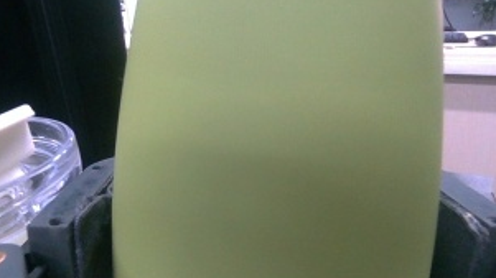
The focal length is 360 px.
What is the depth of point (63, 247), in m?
0.066
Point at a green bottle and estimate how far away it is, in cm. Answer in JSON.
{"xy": [280, 142], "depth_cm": 5.4}
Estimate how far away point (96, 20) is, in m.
1.151
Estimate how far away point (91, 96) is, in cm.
125.3
